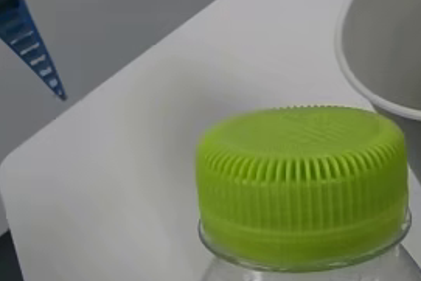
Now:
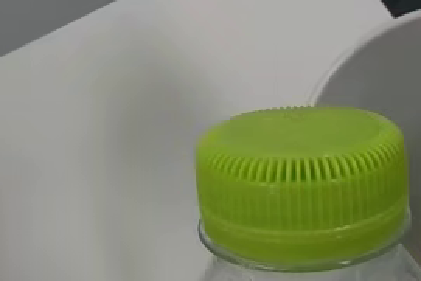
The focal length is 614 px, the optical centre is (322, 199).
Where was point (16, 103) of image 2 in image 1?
[75, 149]
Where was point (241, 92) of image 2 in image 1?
[273, 92]
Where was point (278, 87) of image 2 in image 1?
[305, 80]
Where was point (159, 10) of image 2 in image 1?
[187, 46]
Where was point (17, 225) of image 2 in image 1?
[93, 246]
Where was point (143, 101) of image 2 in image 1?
[187, 121]
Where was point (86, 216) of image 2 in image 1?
[153, 224]
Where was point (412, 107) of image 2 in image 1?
out of view
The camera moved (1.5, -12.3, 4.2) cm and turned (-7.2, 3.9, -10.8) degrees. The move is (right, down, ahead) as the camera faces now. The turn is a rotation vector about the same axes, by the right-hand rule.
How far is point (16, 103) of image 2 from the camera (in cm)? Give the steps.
Match in image 1: (75, 149)
Lens distortion: too large to triangulate
Depth ≈ 78.7 cm
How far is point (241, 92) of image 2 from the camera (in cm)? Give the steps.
Match in image 1: (273, 92)
Lens distortion: small
Without the rotation = (273, 92) rotated by (7.2, -3.9, 10.8) degrees = (258, -2)
Parallax in y = -2 - 92 = -94 px
Pixels from centre = -2 - 199 = -201 px
Depth = (focal length · move down - pixels from centre · move ahead) / parallax = (614 · (-12.3) - (-201) · 4.2) / (-94) = (-7552.2 - (-844.2)) / (-94) = -6708 / (-94) = 71.4 cm
